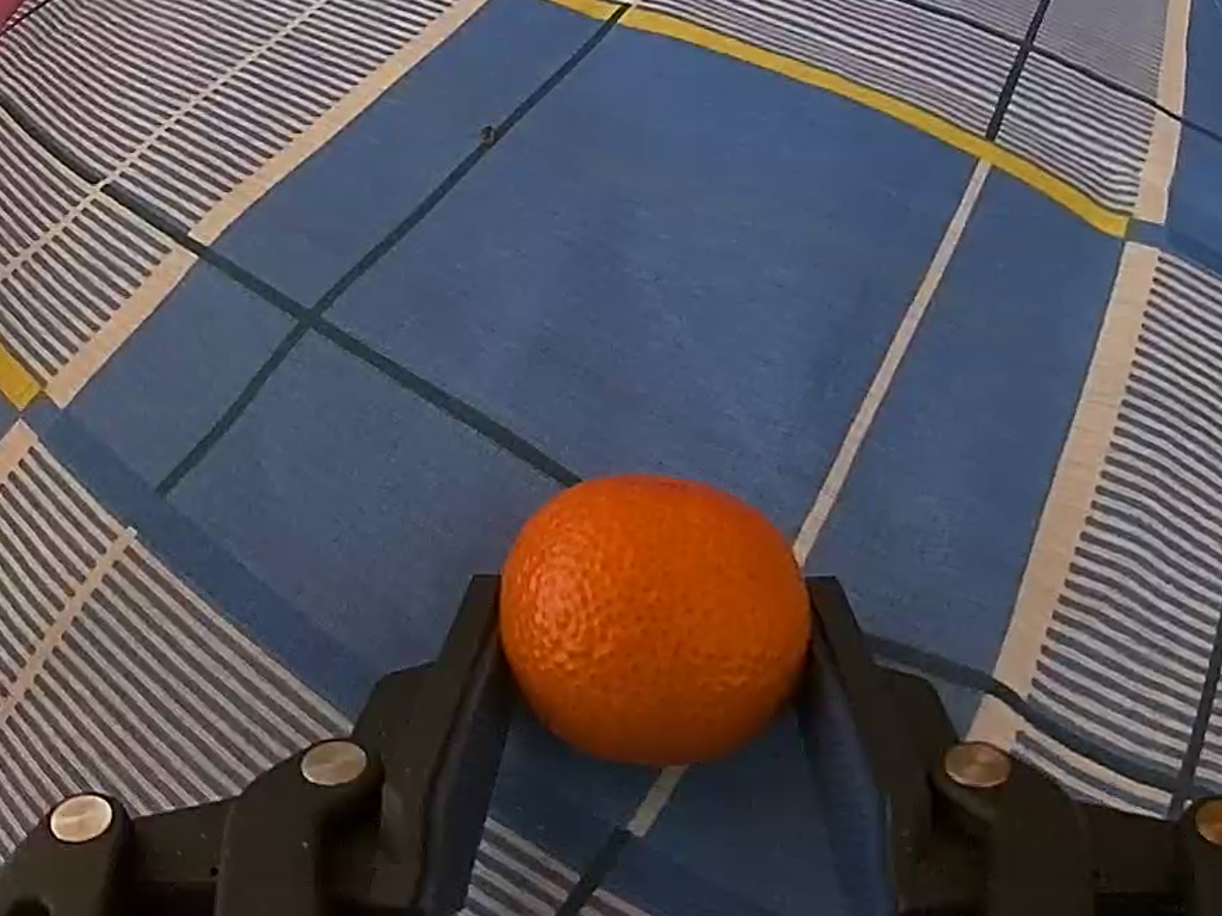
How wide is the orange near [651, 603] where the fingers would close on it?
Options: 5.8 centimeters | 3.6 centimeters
3.6 centimeters
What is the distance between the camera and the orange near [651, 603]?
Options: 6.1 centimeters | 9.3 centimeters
9.3 centimeters
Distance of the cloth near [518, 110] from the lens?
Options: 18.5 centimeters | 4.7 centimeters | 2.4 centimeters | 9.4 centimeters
18.5 centimeters
